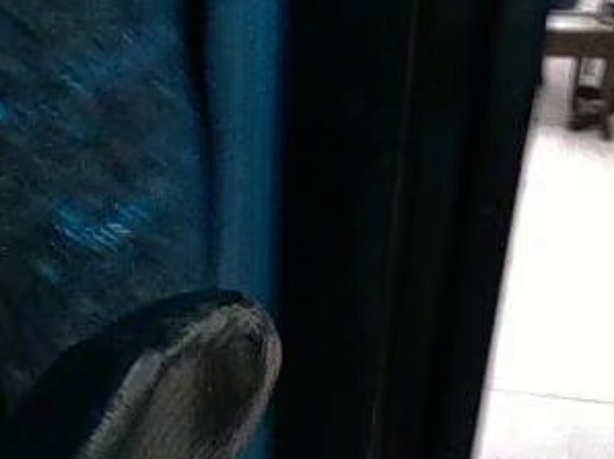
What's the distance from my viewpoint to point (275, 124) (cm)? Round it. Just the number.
18
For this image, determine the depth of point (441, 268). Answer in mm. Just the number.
223
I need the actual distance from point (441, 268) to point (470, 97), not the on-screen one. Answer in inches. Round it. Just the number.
2
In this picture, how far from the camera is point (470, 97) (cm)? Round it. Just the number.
20
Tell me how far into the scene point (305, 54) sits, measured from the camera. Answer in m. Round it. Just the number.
0.17
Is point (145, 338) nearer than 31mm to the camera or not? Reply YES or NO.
NO
